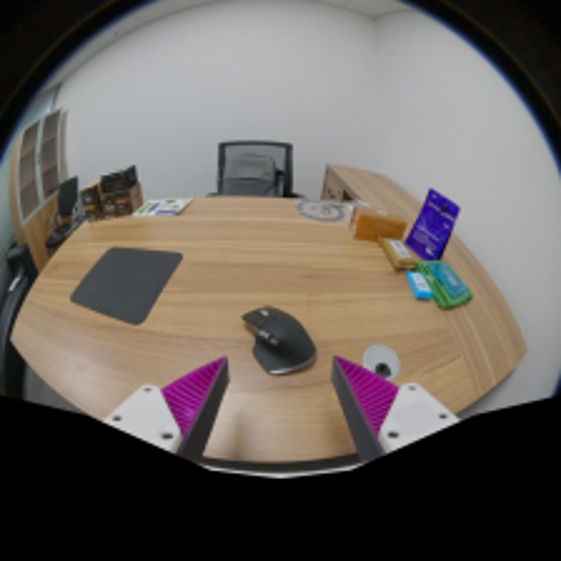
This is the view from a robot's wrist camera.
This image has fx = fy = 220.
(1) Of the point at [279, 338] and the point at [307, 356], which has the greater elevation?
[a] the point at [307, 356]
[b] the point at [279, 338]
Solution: b
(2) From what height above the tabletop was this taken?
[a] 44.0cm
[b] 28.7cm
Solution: b
